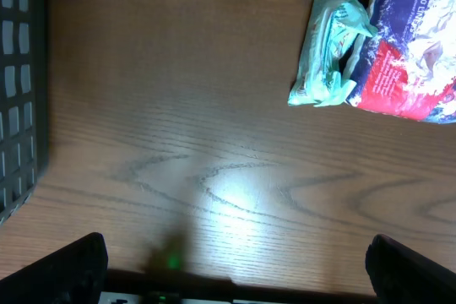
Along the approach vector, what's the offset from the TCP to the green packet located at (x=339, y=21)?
20.5 cm

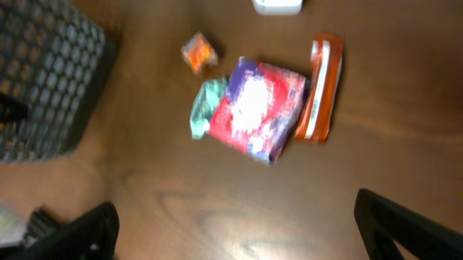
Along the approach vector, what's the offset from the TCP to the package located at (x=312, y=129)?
23.7 cm

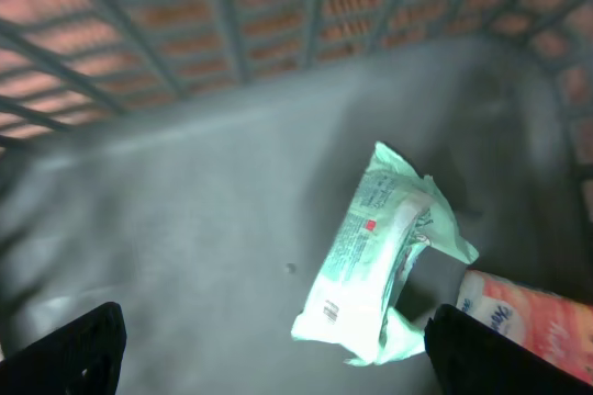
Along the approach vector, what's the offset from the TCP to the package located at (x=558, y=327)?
7.5 cm

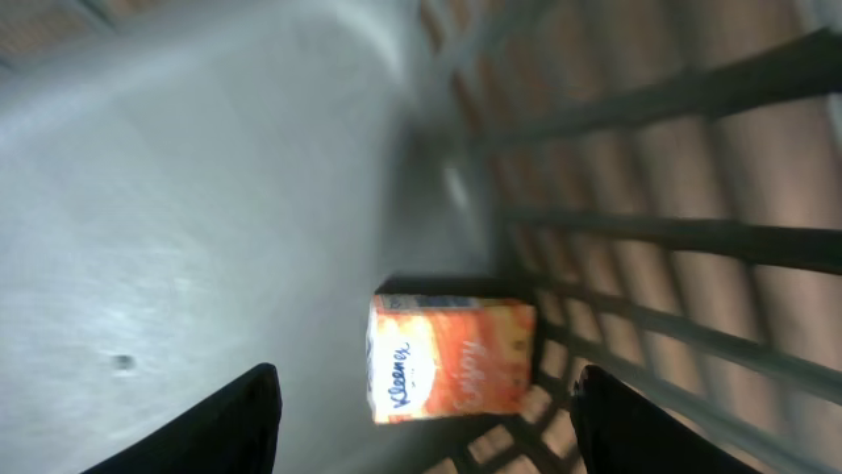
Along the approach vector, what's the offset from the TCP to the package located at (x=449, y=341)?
8.2 cm

